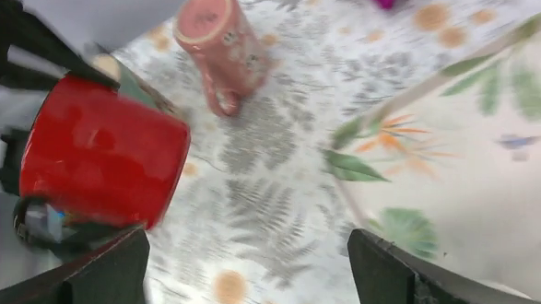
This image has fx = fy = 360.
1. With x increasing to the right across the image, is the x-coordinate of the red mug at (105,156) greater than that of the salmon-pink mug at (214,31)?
no
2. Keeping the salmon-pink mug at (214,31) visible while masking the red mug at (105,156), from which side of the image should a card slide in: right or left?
left
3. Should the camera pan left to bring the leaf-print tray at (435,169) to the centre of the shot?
no
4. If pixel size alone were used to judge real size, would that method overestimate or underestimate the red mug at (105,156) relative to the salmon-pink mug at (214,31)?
overestimate
